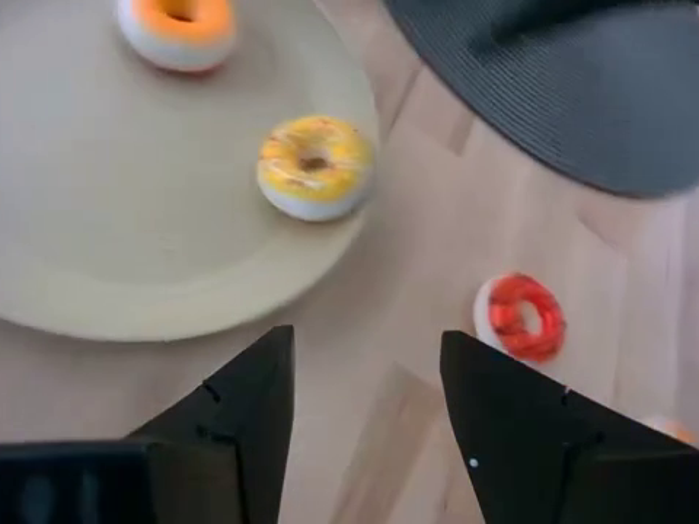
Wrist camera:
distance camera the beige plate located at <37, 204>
17 cm
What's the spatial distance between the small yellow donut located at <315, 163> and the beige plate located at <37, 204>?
11 cm
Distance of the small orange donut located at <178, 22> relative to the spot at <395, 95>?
12 cm
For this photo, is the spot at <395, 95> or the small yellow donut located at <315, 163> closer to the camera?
the small yellow donut located at <315, 163>
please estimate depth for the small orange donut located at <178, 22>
20 cm
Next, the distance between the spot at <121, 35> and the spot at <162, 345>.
14 cm
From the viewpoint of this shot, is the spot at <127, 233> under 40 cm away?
yep
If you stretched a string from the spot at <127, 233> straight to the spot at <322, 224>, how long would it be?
8 cm
